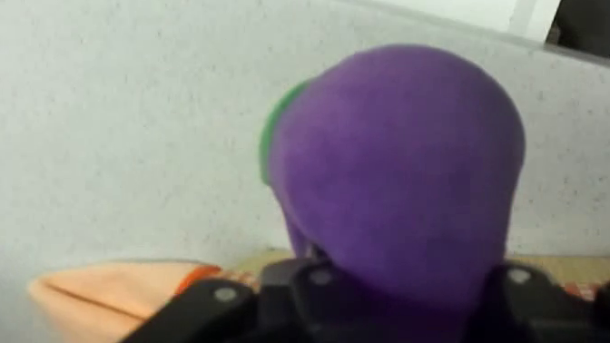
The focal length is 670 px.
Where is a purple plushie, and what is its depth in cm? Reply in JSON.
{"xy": [395, 146], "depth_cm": 13.3}
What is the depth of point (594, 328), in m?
0.105
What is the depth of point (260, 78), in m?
0.403
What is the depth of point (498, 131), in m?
0.138
